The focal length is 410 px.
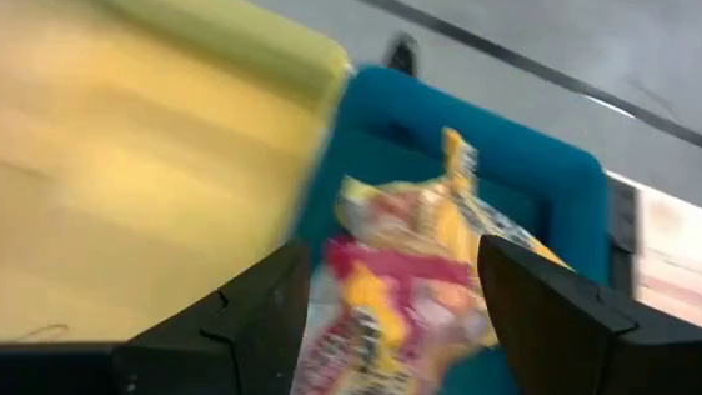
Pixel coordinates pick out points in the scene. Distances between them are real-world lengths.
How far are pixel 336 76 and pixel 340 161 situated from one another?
6.2 centimetres

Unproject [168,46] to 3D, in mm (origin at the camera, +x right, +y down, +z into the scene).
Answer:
(-135, -111, 301)

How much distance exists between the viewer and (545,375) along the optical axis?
0.261 feet

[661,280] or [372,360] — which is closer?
[372,360]

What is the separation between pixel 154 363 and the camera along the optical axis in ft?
0.14

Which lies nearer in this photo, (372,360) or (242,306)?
(242,306)

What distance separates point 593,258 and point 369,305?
169 millimetres

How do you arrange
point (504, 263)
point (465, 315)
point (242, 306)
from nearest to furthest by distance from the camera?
point (242, 306) → point (504, 263) → point (465, 315)

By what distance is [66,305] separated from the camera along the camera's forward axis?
0.764 ft

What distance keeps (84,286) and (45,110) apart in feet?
0.40

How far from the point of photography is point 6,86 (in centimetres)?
27.0

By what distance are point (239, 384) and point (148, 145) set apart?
25.3 cm

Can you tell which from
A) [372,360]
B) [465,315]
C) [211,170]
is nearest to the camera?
[372,360]

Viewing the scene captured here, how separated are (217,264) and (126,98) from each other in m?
0.14

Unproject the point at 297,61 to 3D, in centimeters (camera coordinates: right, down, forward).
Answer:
(-3.6, -9.2, 27.5)

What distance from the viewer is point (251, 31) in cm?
26.6

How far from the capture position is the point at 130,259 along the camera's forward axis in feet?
0.82

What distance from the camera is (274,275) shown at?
83mm

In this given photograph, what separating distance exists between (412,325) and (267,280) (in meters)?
0.12

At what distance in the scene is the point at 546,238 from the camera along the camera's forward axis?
0.31 m

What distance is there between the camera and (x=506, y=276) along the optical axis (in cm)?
9.4

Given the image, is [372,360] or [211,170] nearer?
[372,360]

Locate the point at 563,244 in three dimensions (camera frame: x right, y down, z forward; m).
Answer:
(0.151, 0.033, 0.282)
